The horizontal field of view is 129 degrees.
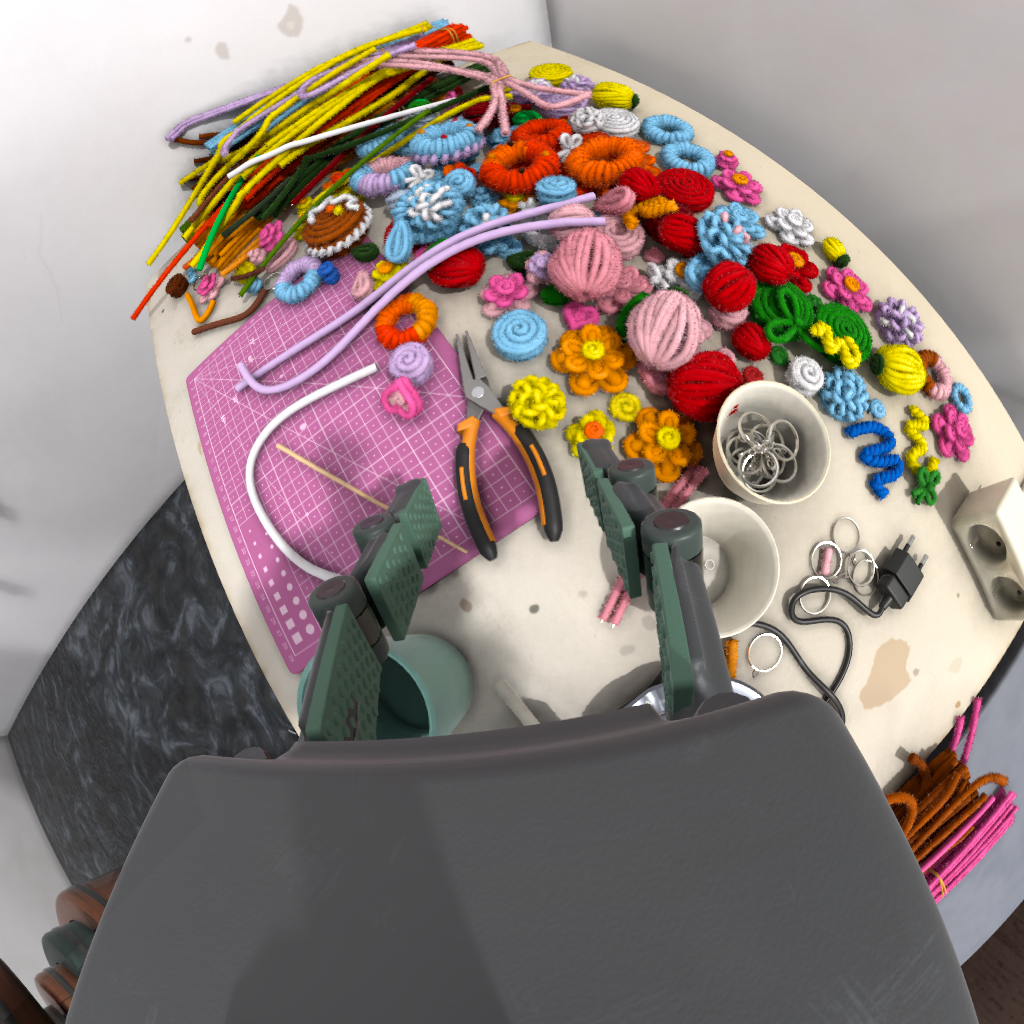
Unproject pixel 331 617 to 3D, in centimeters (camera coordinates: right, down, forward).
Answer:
(-4.6, 2.7, 10.8)

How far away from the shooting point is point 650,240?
298mm

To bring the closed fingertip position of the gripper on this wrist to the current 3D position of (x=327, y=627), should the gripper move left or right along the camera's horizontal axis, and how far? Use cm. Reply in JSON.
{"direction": "left", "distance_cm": 4.4}

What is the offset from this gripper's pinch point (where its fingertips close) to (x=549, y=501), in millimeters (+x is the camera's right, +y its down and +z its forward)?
(24, -4, 89)

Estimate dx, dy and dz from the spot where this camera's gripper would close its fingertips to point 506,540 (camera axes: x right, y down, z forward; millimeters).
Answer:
(-1, 19, 104)

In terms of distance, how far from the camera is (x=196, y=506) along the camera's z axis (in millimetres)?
318

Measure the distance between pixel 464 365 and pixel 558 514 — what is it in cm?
11.7

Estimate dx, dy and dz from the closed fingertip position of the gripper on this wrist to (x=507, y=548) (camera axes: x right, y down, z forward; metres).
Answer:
(-0.001, 0.024, 0.103)

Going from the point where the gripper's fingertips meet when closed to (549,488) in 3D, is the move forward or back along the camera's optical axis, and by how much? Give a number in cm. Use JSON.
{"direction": "forward", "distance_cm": 9.0}

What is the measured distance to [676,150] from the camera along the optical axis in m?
0.299

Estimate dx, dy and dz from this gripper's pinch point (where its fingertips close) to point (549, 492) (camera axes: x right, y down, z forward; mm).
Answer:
(24, -9, 90)

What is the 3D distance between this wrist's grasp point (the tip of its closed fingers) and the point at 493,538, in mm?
95

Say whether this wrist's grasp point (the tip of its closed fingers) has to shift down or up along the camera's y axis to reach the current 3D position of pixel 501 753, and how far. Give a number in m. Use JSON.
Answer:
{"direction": "down", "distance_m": 0.029}

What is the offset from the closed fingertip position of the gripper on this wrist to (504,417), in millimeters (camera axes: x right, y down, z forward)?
(-2, -56, 104)

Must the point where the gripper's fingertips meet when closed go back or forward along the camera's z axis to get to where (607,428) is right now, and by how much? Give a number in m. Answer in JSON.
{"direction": "forward", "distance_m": 0.093}

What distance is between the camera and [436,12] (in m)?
0.328

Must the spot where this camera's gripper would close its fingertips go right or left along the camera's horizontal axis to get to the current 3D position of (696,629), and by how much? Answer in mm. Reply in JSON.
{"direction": "right", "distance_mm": 36}

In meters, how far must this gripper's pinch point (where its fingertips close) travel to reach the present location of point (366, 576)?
0.065
